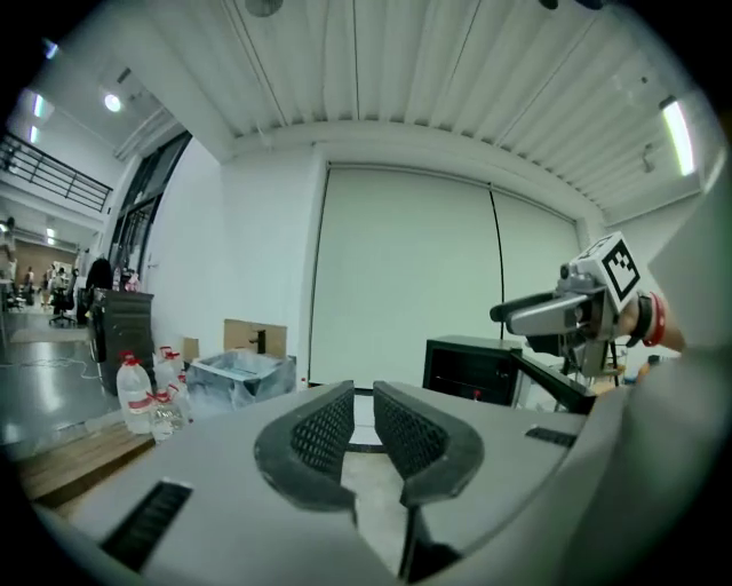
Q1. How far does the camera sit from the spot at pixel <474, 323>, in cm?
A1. The spot at pixel <474, 323> sits about 140.9 centimetres away.

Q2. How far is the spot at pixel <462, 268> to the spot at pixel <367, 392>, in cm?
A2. It comes to 143.8 centimetres.

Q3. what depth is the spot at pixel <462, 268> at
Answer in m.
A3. About 1.453 metres.

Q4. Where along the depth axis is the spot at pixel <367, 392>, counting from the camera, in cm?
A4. 148.9 centimetres or so.

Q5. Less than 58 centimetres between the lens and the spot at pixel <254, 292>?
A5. nope

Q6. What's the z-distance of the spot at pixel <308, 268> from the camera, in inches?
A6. The depth is 53.5 inches.

